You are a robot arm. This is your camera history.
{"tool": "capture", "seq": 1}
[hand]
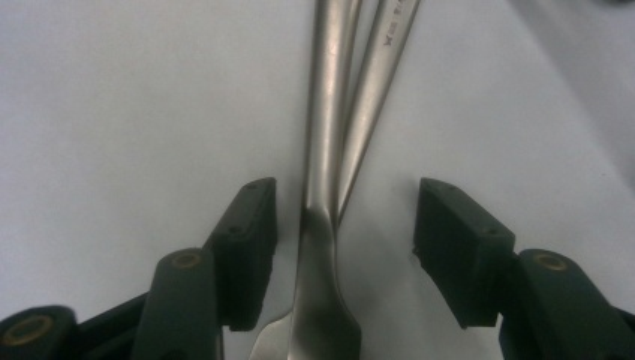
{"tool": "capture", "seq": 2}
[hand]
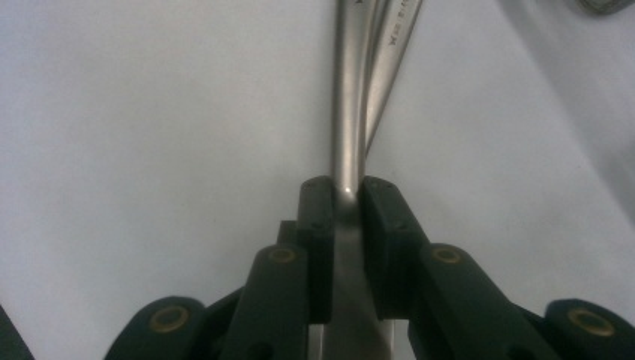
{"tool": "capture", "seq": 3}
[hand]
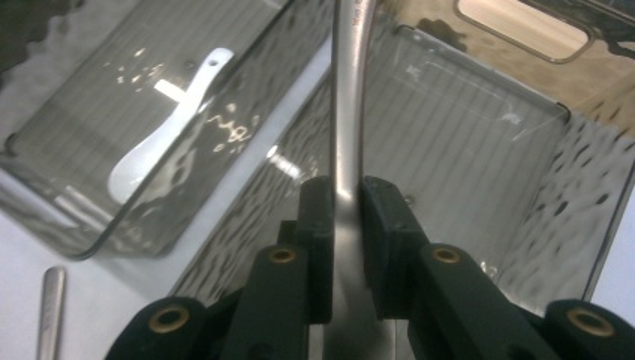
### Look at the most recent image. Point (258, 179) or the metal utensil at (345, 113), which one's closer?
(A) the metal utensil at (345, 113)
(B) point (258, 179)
A

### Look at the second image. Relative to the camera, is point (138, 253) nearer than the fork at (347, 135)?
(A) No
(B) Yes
A

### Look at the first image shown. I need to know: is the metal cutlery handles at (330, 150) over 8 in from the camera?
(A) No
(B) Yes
A

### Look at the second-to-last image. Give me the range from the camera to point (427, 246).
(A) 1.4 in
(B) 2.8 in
B

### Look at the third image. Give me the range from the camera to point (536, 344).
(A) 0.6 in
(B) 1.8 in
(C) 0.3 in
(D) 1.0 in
B

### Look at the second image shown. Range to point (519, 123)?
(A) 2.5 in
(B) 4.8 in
B

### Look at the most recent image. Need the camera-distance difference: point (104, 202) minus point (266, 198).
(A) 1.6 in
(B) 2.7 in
A

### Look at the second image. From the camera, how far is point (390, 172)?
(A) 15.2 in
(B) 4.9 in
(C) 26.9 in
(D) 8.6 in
B

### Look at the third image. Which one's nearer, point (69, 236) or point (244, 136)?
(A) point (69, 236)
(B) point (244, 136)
A

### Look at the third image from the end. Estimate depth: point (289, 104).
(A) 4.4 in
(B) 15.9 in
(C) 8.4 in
A

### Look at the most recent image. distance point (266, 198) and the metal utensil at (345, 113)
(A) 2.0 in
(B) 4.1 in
B

